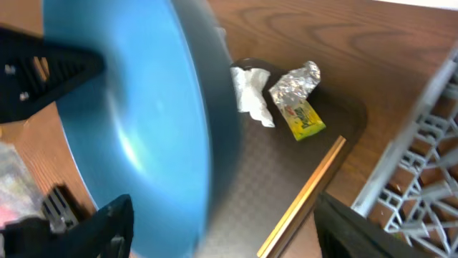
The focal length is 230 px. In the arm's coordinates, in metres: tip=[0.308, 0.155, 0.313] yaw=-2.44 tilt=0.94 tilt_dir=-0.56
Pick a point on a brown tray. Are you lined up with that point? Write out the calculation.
Brown tray: at (279, 161)
Spot straight below the gripper: (304, 232)
Gap right in the picture ≈ -0.028 m
Gap up in the picture ≈ 0.117 m
Picture right, in the arm's axes = (cos(yaw), sin(yaw)) = (cos(-2.44), sin(-2.44)) = (-0.764, -0.645)
Picture up, in the arm's axes = (-sin(yaw), cos(yaw)) = (0.645, -0.764)
Move = gap right × picture right + gap up × picture up = -0.028 × (-0.764, -0.645) + 0.117 × (0.645, -0.764) = (0.097, -0.071) m
New position = tip + move = (0.308, 0.155) + (0.097, -0.071) = (0.405, 0.084) m
Length of the move = √(0.097² + (-0.071)²) = 0.120 m
Lined up (within 0.02 m)? 0.120 ≥ 0.02, so no
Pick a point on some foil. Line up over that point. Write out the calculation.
Foil: at (290, 92)
Spot straight below the gripper: (304, 232)
Gap right in the picture ≈ 0.008 m (as if seen from straight overhead; perspective puts the point's pixel left of the landing spot)
Gap up in the picture ≈ 0.241 m
Picture right, in the arm's axes = (cos(yaw), sin(yaw)) = (cos(-2.44), sin(-2.44)) = (-0.764, -0.645)
Picture up, in the arm's axes = (-sin(yaw), cos(yaw)) = (0.645, -0.764)
Move = gap right × picture right + gap up × picture up = 0.008 × (-0.764, -0.645) + 0.241 × (0.645, -0.764) = (0.149, -0.189) m
New position = tip + move = (0.308, 0.155) + (0.149, -0.189) = (0.457, -0.034) m
Length of the move = √(0.149² + (-0.189)²) = 0.241 m
Lined up to begin with (within 0.02 m)? 0.241 ≥ 0.02, so no
